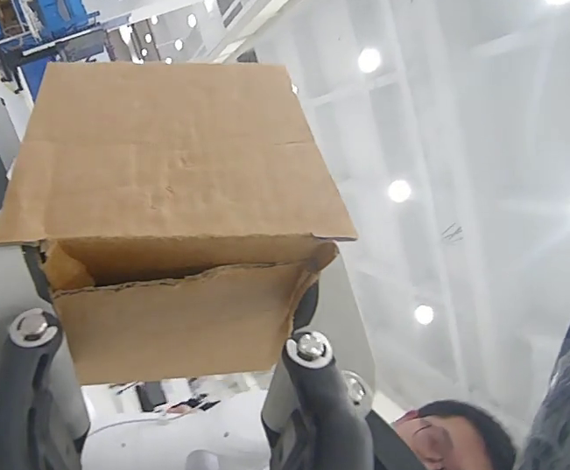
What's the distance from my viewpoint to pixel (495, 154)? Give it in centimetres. around 632.6 cm
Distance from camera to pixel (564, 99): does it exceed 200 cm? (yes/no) yes
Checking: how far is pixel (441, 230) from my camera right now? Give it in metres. around 7.371 m
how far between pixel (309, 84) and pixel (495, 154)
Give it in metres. around 3.863 m
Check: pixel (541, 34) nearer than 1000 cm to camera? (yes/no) yes
